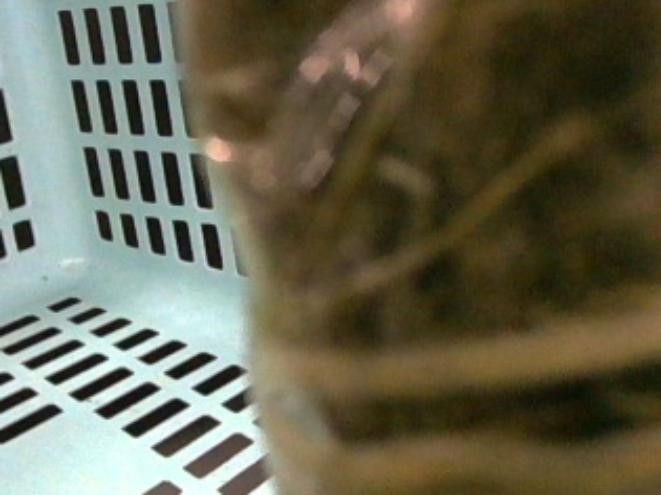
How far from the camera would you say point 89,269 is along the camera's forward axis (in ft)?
1.186

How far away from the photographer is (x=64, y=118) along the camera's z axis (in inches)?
13.70

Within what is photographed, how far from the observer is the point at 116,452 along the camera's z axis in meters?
0.263

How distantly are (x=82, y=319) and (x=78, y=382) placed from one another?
44 mm

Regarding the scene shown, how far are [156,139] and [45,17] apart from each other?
69 millimetres

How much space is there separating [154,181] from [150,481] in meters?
0.130

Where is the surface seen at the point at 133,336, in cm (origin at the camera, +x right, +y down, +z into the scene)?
(-7.6, 3.4, 32.0)

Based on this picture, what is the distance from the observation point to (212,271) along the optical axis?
333 mm

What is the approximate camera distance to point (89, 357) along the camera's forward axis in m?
0.309

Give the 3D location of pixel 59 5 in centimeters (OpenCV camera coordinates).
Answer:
(-10.7, -9.5, 32.5)

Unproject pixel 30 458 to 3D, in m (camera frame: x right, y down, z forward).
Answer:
(-0.095, 0.067, 0.263)

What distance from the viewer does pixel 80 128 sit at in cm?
34.6

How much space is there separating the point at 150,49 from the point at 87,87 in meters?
0.038

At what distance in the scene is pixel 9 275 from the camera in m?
0.354

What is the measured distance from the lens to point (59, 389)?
29.3 centimetres

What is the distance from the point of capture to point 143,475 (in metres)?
0.253
